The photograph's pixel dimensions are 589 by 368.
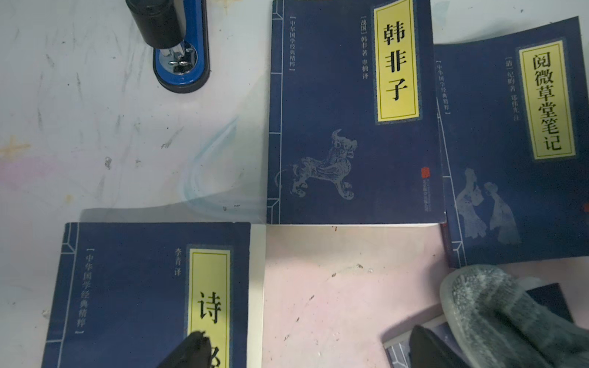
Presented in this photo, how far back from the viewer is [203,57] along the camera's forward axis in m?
0.20

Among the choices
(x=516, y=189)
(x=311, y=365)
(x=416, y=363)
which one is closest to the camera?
(x=416, y=363)

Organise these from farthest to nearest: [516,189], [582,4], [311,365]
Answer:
[582,4]
[516,189]
[311,365]

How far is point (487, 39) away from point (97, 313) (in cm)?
35.4

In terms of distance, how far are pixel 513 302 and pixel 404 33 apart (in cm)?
19.5

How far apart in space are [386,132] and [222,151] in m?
0.13

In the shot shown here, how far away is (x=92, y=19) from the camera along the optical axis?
0.707 ft

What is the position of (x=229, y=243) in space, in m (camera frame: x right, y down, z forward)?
(-0.036, 0.032, 0.141)

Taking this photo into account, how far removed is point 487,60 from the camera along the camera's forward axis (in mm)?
213

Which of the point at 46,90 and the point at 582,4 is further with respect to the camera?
the point at 582,4

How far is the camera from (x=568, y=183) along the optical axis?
0.19m

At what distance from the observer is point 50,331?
15.3cm

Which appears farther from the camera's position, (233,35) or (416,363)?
(233,35)

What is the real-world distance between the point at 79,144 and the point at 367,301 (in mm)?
238

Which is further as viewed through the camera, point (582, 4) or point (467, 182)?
point (582, 4)

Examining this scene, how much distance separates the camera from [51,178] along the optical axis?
187 millimetres

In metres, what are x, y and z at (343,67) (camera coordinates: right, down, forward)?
(0.040, -0.087, 0.200)

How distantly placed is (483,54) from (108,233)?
319mm

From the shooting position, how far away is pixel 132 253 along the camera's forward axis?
0.16m

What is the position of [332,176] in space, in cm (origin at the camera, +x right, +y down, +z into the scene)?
(2.9, -0.5, 18.6)

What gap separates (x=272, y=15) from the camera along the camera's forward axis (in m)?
0.22

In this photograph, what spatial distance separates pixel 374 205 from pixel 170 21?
0.571 feet

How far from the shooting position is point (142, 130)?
0.20 metres
